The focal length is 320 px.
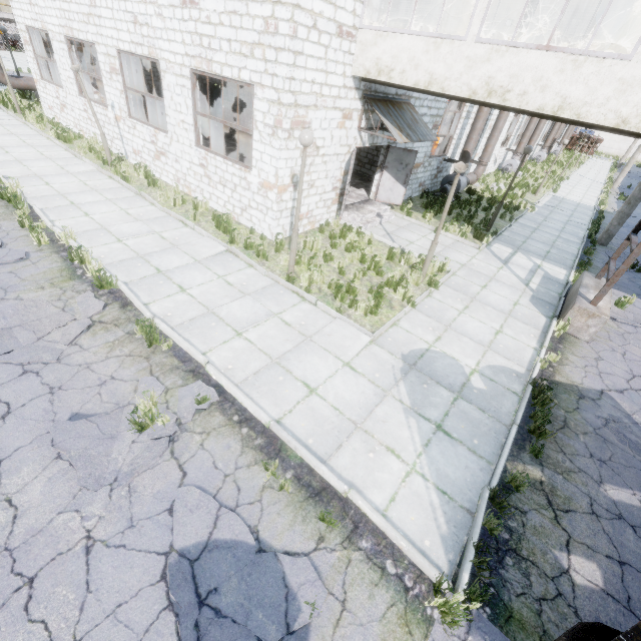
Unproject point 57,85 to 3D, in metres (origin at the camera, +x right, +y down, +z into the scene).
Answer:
(-12.91, -11.53, 15.73)

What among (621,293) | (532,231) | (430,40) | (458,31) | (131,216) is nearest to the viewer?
(430,40)

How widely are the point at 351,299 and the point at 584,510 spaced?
5481mm

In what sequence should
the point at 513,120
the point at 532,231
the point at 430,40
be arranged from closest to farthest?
the point at 430,40 → the point at 532,231 → the point at 513,120

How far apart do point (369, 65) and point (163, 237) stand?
24.5 ft

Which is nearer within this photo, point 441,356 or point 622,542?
point 622,542

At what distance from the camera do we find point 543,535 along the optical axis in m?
4.41

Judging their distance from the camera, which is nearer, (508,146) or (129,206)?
(129,206)

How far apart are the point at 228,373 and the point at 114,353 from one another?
2.05 meters

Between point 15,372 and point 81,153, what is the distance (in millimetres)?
12996

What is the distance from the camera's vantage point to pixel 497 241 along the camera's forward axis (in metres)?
13.5

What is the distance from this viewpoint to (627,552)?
14.5 ft

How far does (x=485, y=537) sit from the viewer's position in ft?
14.0

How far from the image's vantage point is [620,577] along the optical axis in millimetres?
4148

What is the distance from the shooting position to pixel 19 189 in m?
9.37

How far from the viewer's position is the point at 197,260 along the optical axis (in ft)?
28.1

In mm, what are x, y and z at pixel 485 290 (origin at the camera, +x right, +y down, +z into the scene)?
(5048, -905, 9820)

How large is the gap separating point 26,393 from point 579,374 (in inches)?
420

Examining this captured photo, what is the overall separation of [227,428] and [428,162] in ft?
53.7

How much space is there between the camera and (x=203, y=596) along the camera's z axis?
3.38m

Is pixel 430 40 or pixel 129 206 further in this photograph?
pixel 129 206

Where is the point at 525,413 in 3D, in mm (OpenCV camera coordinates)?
(3917, 1772, 6129)

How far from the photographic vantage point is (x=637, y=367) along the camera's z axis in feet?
26.0
